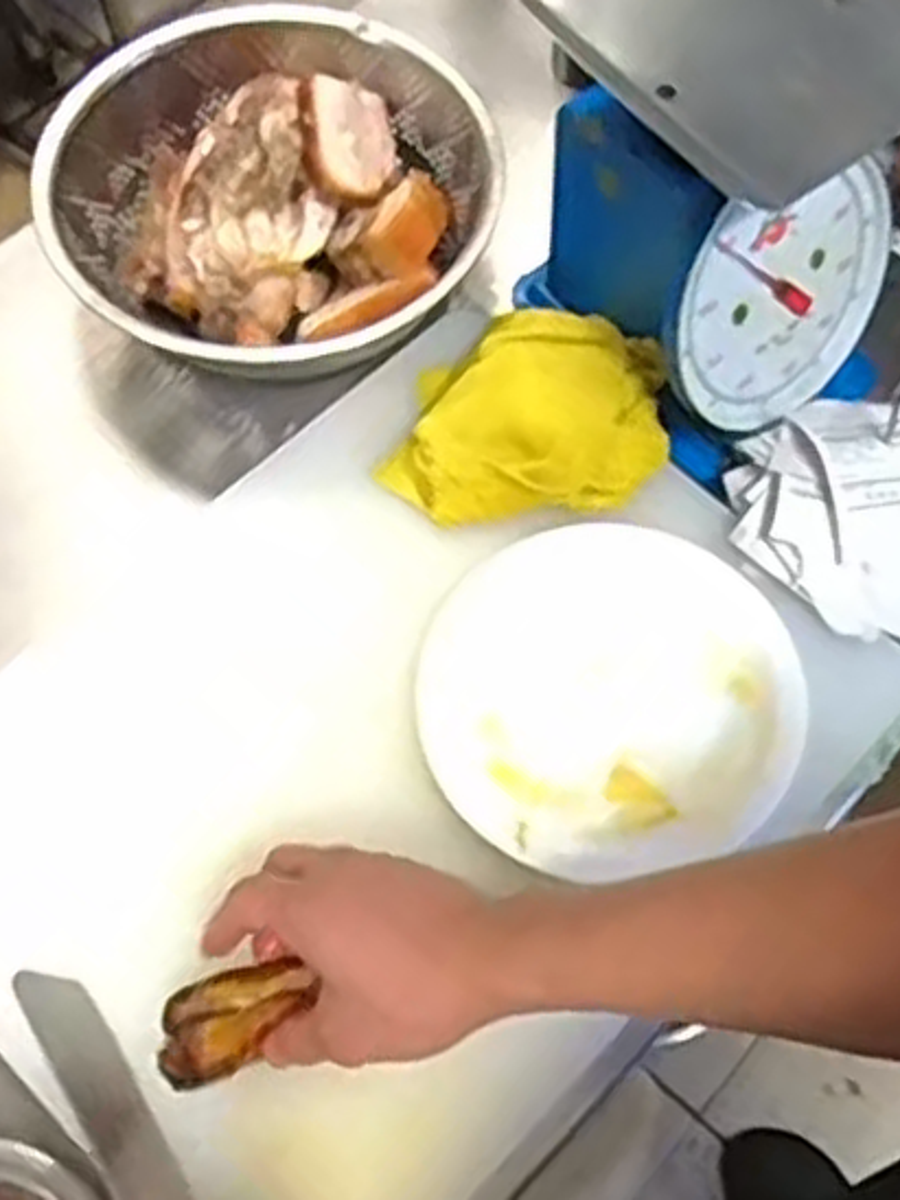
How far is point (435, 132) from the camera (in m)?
0.742
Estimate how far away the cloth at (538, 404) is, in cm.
73.9
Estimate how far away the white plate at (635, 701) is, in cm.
68.2
